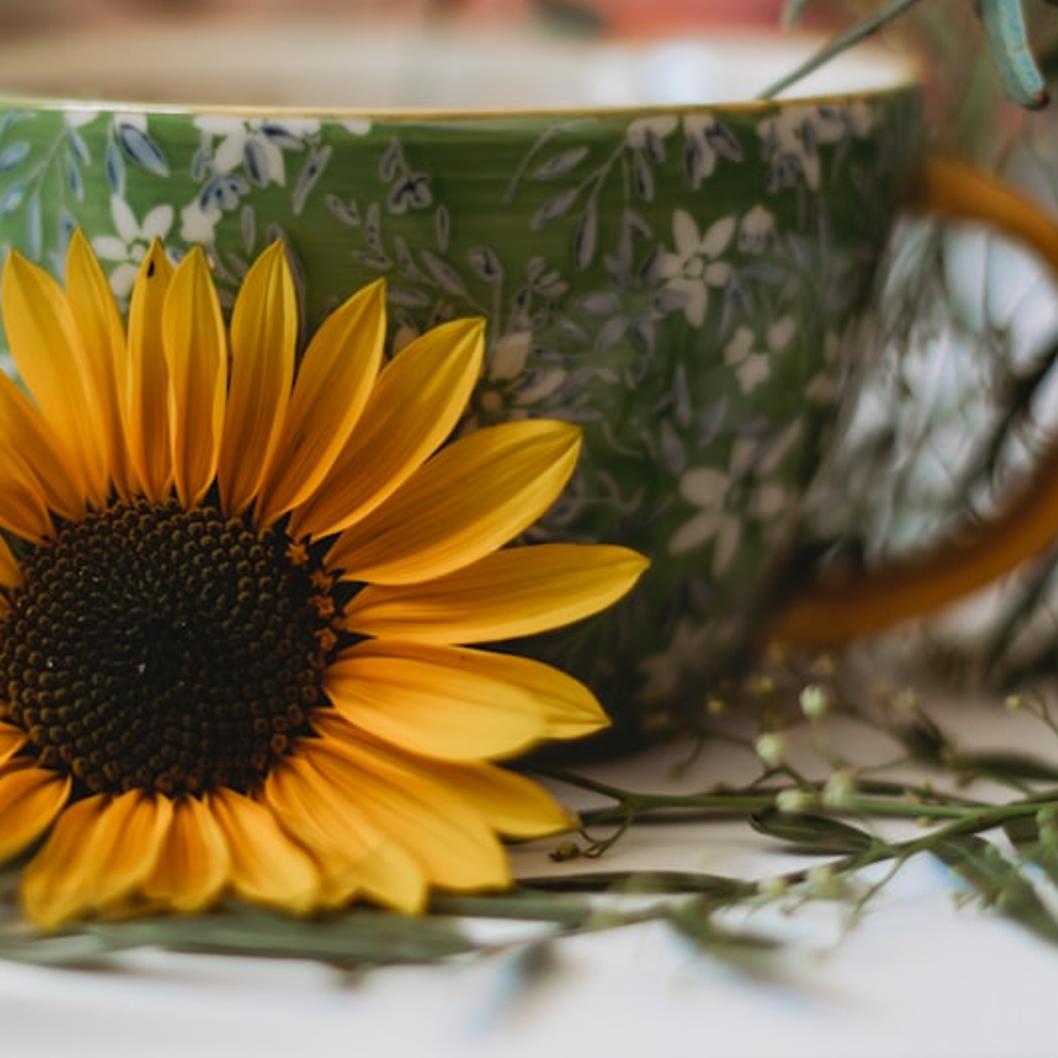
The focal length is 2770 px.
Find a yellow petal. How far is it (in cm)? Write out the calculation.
Location: (499, 596)
Opposite edges: (347, 624), (646, 568)
Apparent span = √((646 − 347)² + (624 − 568)²) = 304 px
Actual span ≈ 2.9 cm
Distance from the camera = focal length × actual span / apparent span = 2770 × 2.9 / 304 = 26.4 cm
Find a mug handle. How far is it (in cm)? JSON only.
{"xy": [1051, 467], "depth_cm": 31.0}
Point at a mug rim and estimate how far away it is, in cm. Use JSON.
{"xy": [473, 44], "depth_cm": 38.6}
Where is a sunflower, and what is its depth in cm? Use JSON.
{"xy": [188, 602], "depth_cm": 26.3}
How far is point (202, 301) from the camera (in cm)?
26.6
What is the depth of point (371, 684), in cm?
26.3
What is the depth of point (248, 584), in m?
0.264
